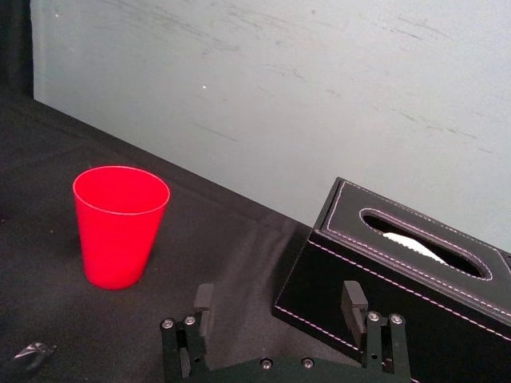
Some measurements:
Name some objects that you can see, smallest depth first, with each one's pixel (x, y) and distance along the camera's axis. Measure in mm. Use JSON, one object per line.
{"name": "black leather tissue box", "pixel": [451, 288], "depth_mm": 222}
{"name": "red plastic cup", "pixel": [120, 210], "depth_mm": 268}
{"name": "white tissue", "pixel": [409, 242], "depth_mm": 286}

